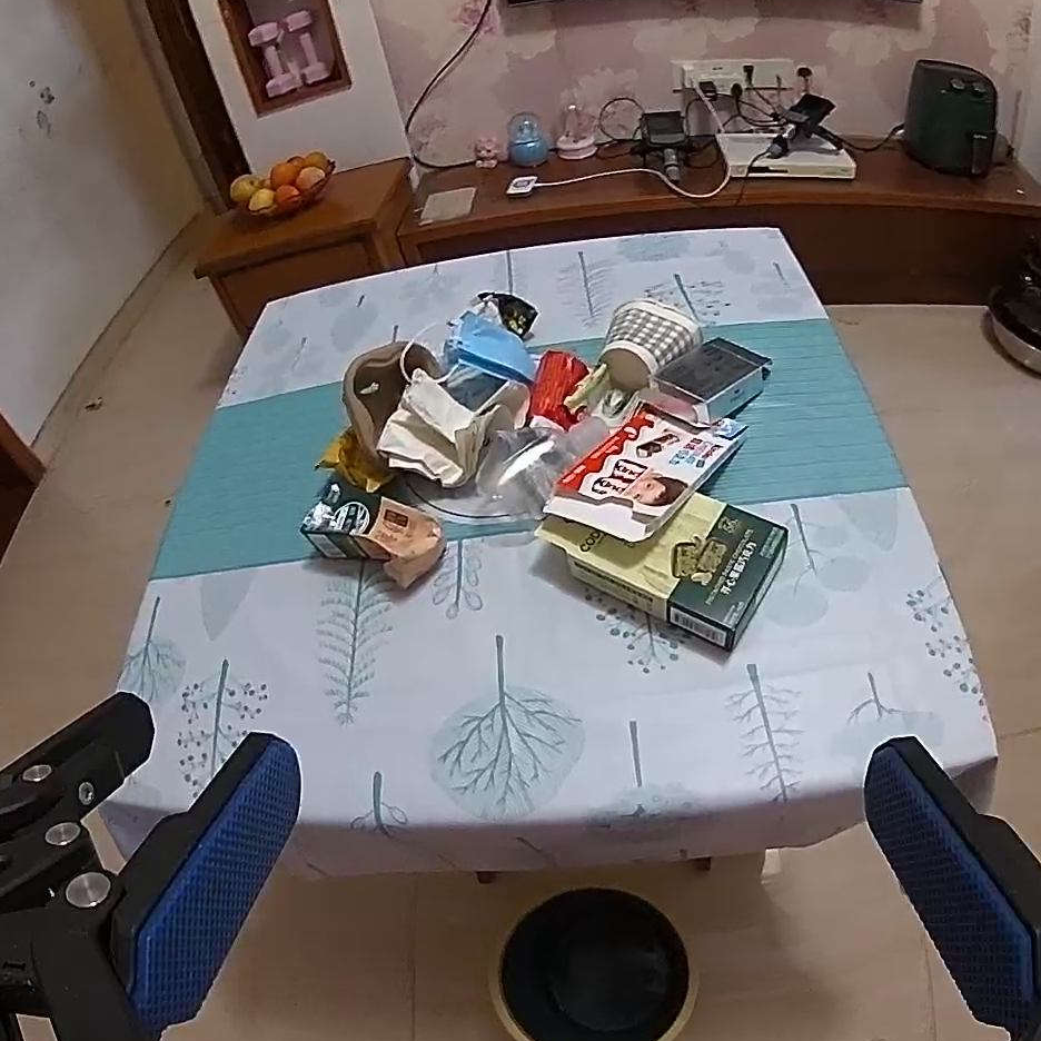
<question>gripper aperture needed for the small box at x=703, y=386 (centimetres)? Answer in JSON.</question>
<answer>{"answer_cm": 7.7}</answer>
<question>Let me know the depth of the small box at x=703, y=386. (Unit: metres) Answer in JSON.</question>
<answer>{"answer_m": 0.563}</answer>
